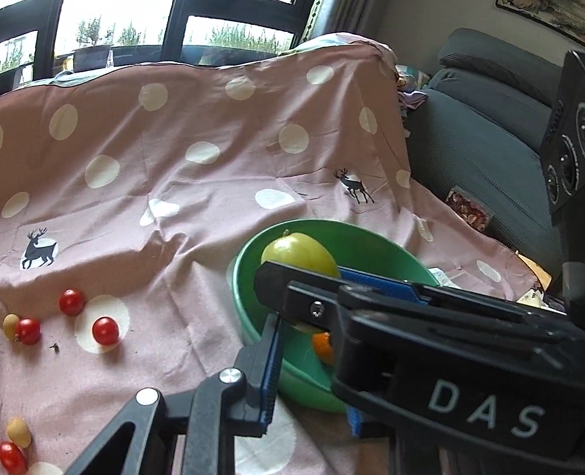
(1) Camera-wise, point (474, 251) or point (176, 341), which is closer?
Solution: point (176, 341)
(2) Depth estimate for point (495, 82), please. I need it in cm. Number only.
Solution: 66.6
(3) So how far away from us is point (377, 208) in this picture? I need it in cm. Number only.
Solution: 55.6
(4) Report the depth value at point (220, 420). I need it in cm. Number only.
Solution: 6.0
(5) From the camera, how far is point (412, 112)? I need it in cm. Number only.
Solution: 75.4
